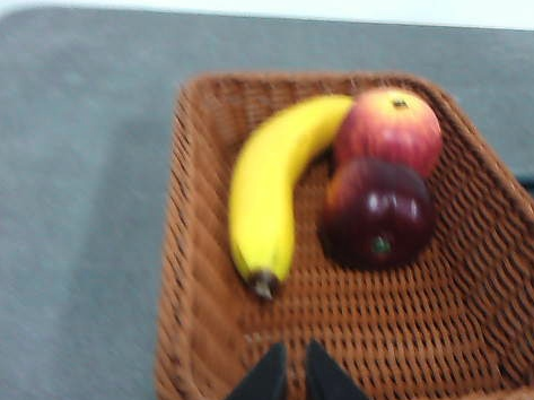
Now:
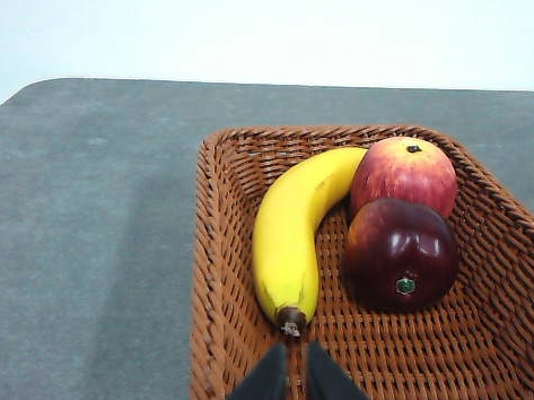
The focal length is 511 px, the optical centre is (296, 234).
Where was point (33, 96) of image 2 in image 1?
[8, 27]
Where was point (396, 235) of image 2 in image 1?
[375, 198]
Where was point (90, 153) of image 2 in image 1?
[66, 91]
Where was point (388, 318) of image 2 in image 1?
[363, 275]
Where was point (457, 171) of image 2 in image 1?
[444, 126]
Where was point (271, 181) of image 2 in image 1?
[252, 132]
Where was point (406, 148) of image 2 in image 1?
[393, 104]
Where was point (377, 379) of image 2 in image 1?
[346, 336]
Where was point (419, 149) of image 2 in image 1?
[405, 105]
